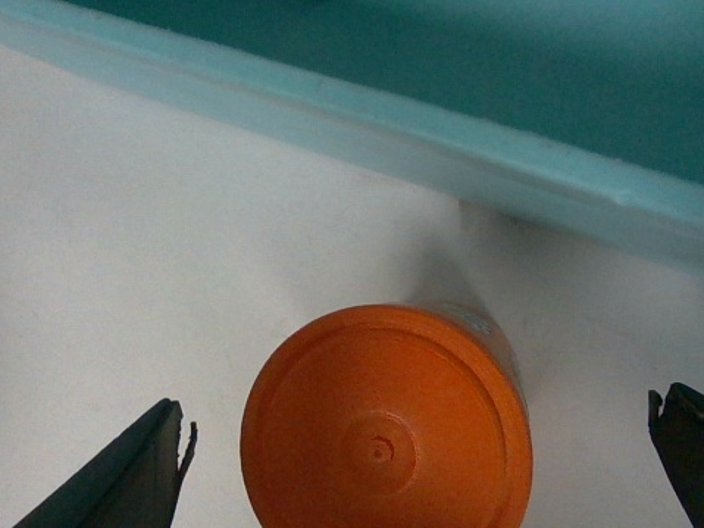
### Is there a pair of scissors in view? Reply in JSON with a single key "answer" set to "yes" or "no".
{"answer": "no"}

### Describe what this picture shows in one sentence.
A container with a round orange lid stands on a white surface between two dark gripper fingers, with the edge of a teal bin or tray across the top.

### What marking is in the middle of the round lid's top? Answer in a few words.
A small raised circle

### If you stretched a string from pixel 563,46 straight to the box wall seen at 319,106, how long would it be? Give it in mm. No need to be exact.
115

